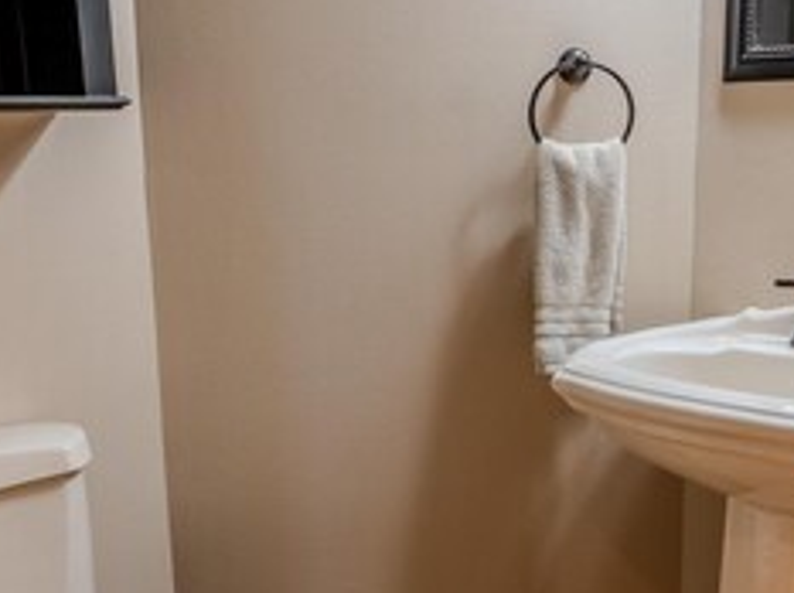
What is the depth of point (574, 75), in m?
1.588
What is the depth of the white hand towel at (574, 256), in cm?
153.6
